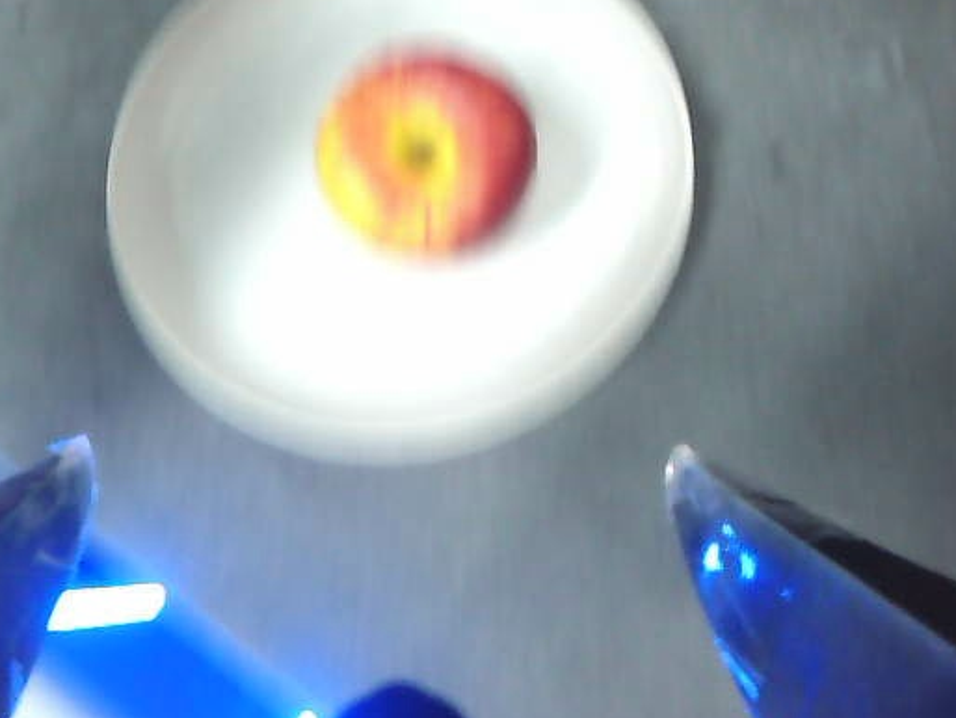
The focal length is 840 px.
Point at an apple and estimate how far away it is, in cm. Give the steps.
Position in the image: (428, 142)
Endpoints: (332, 106), (518, 199)
Span in the image = sqrt((518 - 332)^2 + (199 - 106)^2) = 208 px
Real span ≈ 6.2 cm
Depth = focal length * real span / span in the image = 840 * 6.2 / 208 = 25.0 cm
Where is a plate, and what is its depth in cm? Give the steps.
Position in the image: (331, 346)
Endpoints: (108, 181), (690, 181)
Span in the image = 690 - 108 = 582 px
Real span ≈ 20.5 cm
Depth = focal length * real span / span in the image = 840 * 20.5 / 582 = 29.6 cm
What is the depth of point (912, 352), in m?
0.273
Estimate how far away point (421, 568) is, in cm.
28.5
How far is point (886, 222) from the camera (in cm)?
28.1
